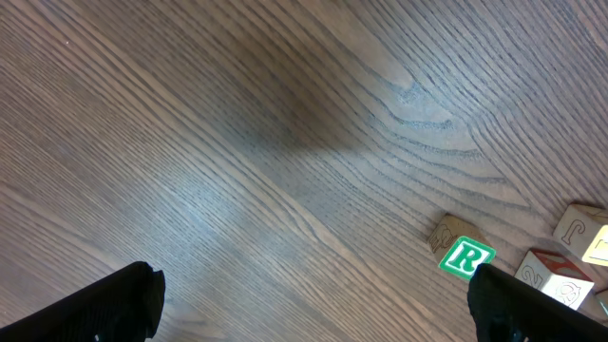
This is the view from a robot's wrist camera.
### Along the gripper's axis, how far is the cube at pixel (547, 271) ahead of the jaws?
about 9.7 centimetres

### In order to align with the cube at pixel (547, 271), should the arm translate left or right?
right

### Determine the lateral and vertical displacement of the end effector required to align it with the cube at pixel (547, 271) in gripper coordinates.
right: 17.7 centimetres, then down: 9.1 centimetres

